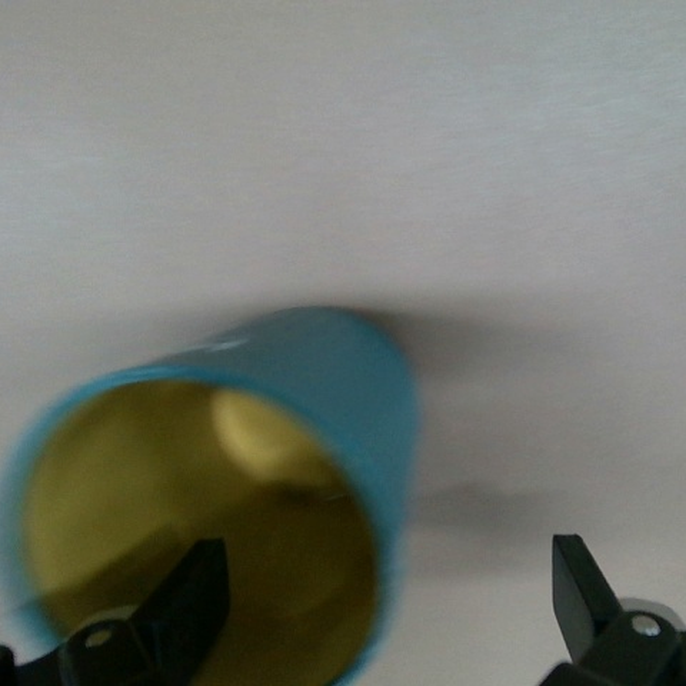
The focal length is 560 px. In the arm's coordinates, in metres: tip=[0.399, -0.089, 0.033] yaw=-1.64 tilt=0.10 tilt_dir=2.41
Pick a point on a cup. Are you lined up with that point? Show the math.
Cup: at (266, 436)
Going straight down, the gripper lands at: (390, 546)
Gap right in the picture: about -0.048 m
Gap up in the picture: about 0.021 m
Picture right, in the arm's axes = (cos(yaw), sin(yaw)) = (cos(-1.64), sin(-1.64)) = (-0.069, -0.998)
Picture up, in the arm's axes = (-sin(yaw), cos(yaw)) = (0.998, -0.069)
Move = gap right * picture right + gap up * picture up = -0.048 * (-0.069, -0.998) + 0.021 * (0.998, -0.069) = (0.024, 0.046) m
New position = tip + move = (0.399, -0.089) + (0.024, 0.046) = (0.423, -0.043) m
Length of the move = sqrt(0.024^2 + 0.046^2) = 0.052 m
Lined up (within 0.02 m)? 0.052 >= 0.02, so no
